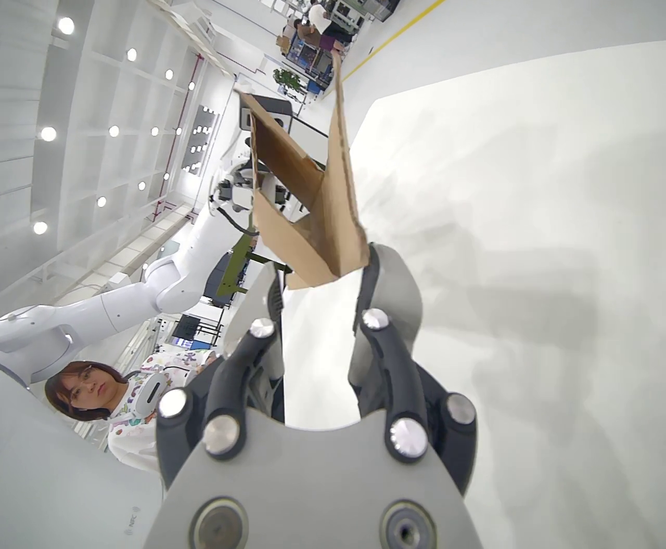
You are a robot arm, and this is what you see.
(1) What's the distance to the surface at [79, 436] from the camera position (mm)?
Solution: 356 mm.
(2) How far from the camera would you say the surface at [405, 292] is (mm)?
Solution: 87 mm.
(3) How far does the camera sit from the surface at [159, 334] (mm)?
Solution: 4490 mm.
